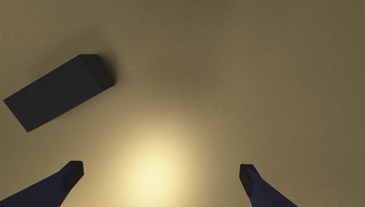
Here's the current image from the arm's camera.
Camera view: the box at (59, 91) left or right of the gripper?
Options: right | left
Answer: left
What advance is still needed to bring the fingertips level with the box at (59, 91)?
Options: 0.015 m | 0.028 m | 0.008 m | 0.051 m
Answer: 0.051 m
